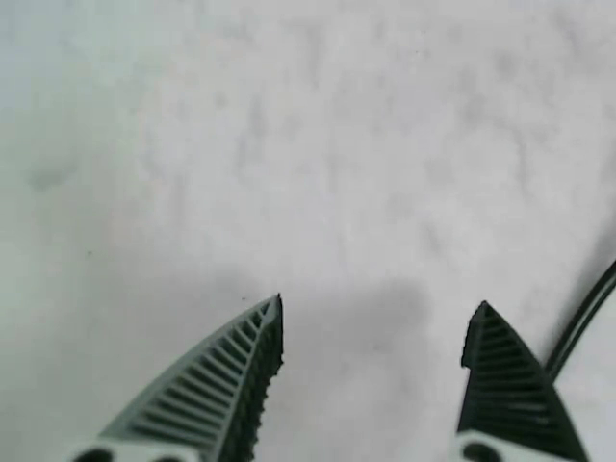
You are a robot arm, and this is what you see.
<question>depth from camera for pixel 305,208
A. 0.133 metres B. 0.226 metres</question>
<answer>A.</answer>
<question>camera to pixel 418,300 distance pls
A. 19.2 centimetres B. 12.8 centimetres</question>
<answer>B.</answer>
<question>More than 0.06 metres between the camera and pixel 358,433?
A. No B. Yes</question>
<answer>B.</answer>
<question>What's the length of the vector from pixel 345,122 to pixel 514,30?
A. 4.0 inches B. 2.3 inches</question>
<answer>B.</answer>
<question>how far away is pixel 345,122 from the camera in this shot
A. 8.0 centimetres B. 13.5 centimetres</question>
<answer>B.</answer>
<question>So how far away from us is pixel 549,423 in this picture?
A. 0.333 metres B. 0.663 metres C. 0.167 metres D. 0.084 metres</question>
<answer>D.</answer>
